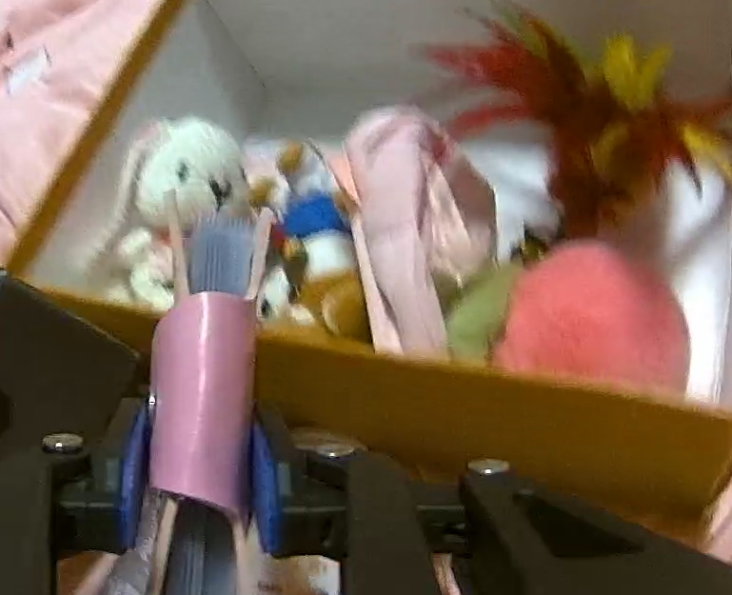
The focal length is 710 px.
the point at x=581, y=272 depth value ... 24.8 centimeters
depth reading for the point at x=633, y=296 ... 23.8 centimeters
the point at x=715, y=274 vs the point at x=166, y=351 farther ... the point at x=715, y=274
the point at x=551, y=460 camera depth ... 24.1 centimeters
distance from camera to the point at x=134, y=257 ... 32.4 centimeters
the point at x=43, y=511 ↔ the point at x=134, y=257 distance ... 26.2 centimeters
